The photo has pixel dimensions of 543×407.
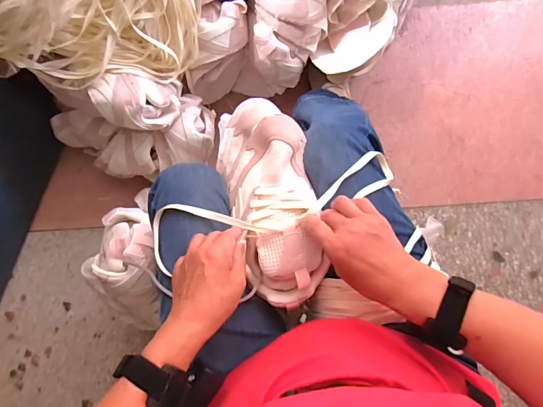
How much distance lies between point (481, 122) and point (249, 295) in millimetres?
778

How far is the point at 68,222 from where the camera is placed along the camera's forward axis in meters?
0.93

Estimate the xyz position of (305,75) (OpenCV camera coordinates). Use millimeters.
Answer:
(80, -303, 915)

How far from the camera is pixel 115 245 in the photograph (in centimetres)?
60.7

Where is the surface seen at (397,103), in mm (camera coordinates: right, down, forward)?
(307, -243, 941)

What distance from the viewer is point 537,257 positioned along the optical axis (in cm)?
89.2

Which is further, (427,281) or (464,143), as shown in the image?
(464,143)

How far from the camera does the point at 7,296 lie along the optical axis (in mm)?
904

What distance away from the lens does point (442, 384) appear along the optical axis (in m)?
0.35

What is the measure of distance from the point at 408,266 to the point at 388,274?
2.1 cm

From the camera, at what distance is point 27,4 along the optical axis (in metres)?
0.55

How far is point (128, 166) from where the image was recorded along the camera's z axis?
31.85 inches

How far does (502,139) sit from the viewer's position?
92.9 centimetres

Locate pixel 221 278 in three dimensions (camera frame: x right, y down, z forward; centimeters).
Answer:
(-4.9, 7.3, 37.6)

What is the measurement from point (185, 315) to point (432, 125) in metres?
0.80

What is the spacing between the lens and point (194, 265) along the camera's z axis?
0.38 metres

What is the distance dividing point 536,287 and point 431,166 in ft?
1.20

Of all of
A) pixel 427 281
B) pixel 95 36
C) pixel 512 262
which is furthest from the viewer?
pixel 512 262

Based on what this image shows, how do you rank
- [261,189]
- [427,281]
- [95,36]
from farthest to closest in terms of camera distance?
1. [95,36]
2. [261,189]
3. [427,281]

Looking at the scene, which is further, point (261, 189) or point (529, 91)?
point (529, 91)

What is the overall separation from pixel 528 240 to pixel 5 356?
4.046ft

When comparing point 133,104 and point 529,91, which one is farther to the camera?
point 529,91

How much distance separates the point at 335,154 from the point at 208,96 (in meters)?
0.54
